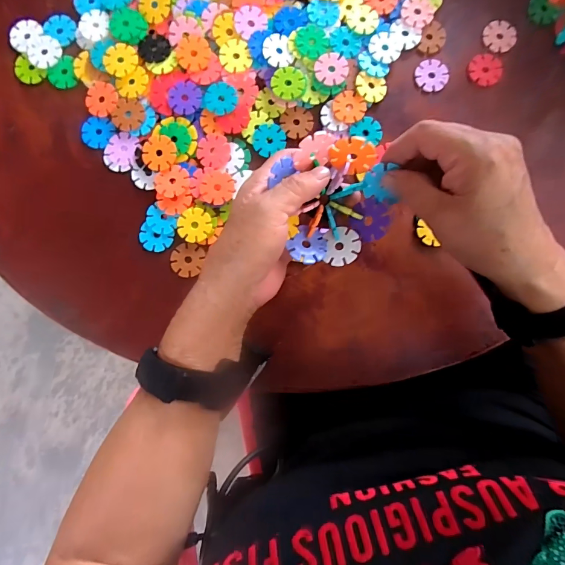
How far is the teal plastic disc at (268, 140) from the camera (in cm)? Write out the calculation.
Endpoints: (265, 123), (265, 158)
Physical span ≈ 3.4 cm
Span in pixels = 158 − 123 = 35 px
Focal length ≈ 360 px
Distance from the camera = focal length × physical span ÷ span in pixels = 360 × 3.4 ÷ 35 = 35.0 cm
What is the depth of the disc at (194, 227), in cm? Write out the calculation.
Endpoints: (195, 206), (195, 243)
Physical span ≈ 3.5 cm
Span in pixels = 243 − 206 = 37 px
Distance from the camera = focal length × physical span ÷ span in pixels = 360 × 3.5 ÷ 37 = 34.1 cm
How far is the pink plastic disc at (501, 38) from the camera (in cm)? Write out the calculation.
Endpoints: (482, 36), (517, 36)
Physical span ≈ 3.4 cm
Span in pixels = 517 − 482 = 35 px
Distance from the camera = focal length × physical span ÷ span in pixels = 360 × 3.4 ÷ 35 = 35.0 cm
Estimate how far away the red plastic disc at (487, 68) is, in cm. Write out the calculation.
Endpoints: (466, 70), (503, 70)
Physical span ≈ 3.6 cm
Span in pixels = 503 − 466 = 37 px
Distance from the camera = focal length × physical span ÷ span in pixels = 360 × 3.6 ÷ 37 = 35.0 cm
